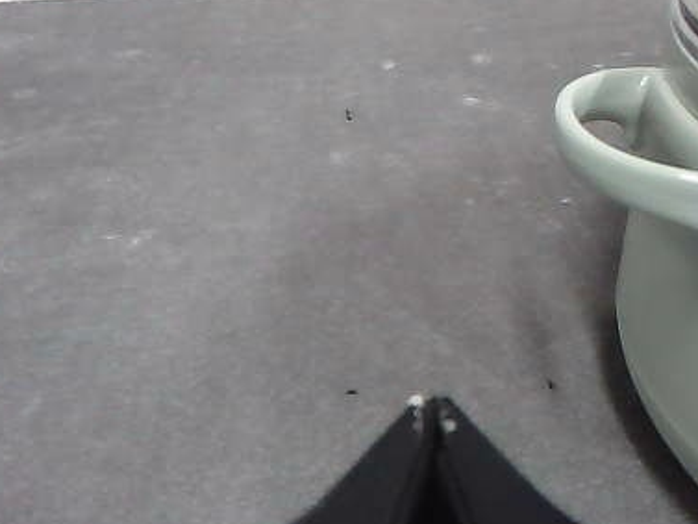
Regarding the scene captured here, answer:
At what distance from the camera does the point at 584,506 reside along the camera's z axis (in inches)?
10.11

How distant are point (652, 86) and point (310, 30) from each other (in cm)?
45.0

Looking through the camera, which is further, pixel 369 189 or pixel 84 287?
pixel 369 189

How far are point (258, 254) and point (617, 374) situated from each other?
171 mm

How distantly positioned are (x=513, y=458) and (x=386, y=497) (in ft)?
0.623

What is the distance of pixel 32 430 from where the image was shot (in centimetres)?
31.0

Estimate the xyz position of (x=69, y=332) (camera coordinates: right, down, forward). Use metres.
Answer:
(-0.112, 0.028, 0.355)

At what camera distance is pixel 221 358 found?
0.332 meters

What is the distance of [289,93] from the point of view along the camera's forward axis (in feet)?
1.787

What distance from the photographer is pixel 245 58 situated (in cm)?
60.6

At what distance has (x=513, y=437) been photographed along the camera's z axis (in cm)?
28.3

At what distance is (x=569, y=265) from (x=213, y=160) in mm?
213

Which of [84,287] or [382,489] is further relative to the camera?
[84,287]

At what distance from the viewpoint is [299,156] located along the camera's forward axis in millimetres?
471

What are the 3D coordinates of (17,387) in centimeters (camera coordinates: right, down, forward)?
(-12.3, 4.7, 33.0)

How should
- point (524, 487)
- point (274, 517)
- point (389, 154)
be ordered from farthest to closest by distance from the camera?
point (389, 154) → point (274, 517) → point (524, 487)

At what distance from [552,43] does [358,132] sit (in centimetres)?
18.4

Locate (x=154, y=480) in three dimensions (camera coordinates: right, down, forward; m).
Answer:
(-0.063, 0.072, 0.284)

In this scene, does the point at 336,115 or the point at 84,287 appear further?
the point at 336,115

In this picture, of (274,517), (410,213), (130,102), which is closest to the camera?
(274,517)

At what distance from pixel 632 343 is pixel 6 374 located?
0.233 m

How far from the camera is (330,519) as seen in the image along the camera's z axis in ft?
0.303

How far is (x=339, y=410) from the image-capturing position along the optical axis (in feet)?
0.991
